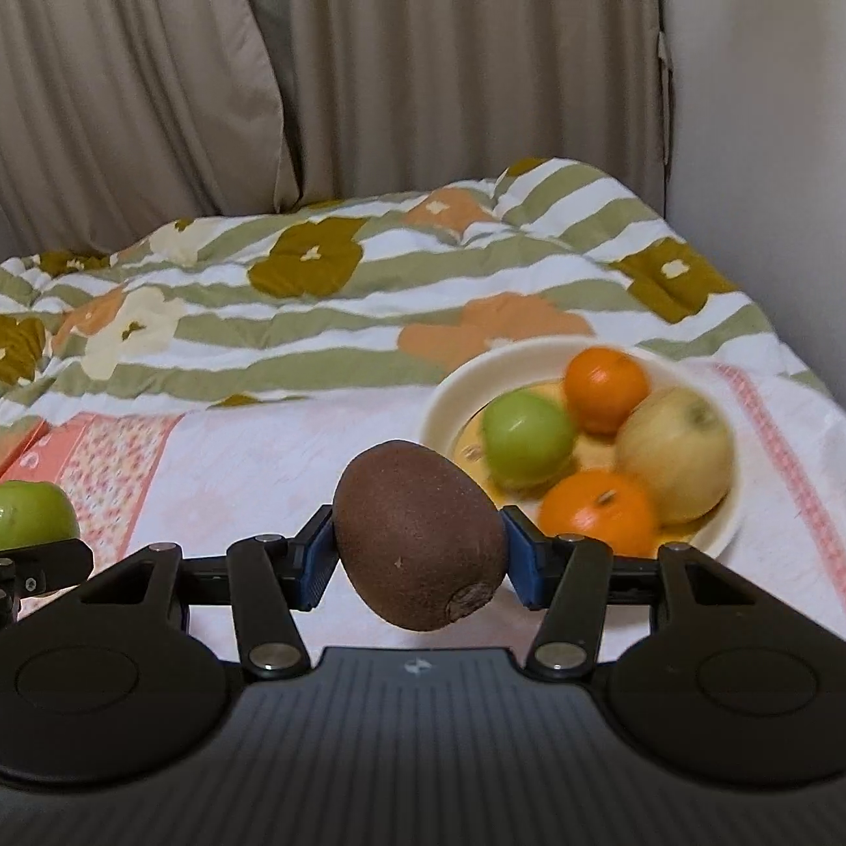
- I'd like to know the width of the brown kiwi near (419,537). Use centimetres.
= 4.3
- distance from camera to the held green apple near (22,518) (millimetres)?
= 138
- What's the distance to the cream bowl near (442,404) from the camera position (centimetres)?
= 30.3
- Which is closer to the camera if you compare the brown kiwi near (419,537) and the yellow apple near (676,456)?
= brown kiwi
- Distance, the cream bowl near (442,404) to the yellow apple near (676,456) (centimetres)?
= 14.5
